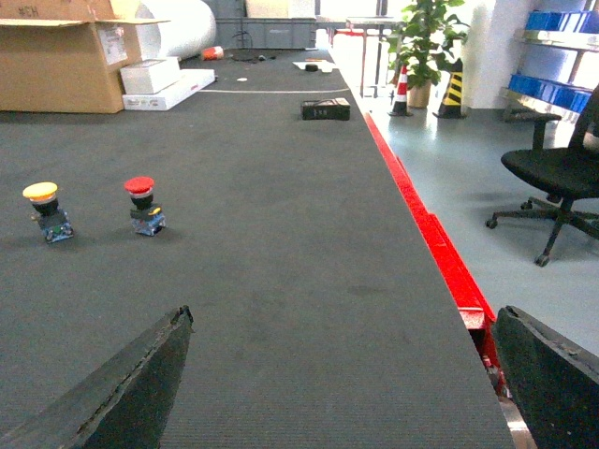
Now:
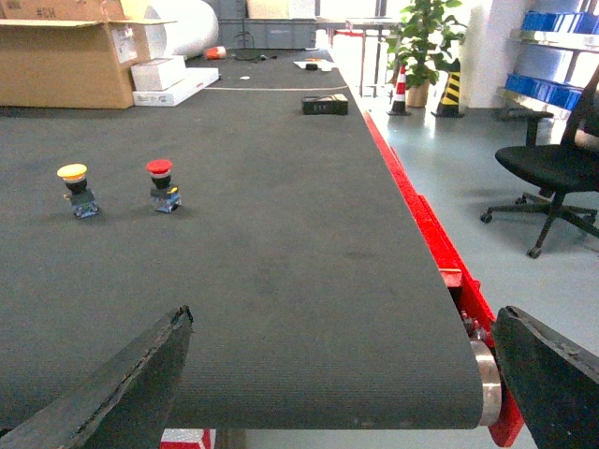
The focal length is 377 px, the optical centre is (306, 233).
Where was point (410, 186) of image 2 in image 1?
[418, 201]
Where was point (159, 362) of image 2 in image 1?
on the gripper
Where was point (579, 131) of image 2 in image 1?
[588, 134]
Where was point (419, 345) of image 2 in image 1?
[440, 412]
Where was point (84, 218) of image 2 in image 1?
[55, 242]
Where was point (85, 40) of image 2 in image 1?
[70, 41]
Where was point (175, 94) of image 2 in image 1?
[168, 97]
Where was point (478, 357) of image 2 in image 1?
[511, 425]
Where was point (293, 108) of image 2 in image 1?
[292, 112]
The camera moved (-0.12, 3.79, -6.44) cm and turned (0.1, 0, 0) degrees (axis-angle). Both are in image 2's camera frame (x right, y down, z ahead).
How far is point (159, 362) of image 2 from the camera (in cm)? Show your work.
In image 1: it moves with the camera, so can't triangulate
Depth by eye: about 8.1 cm
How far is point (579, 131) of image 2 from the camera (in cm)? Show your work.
In image 1: (588, 134)
Lens distortion: small
Without the rotation = (588, 134) rotated by (-0.1, 0, 0) degrees = (588, 135)
Disparity in x = 588 - 579 = 9 px, too small to triangulate
Depth by eye: about 199.7 cm
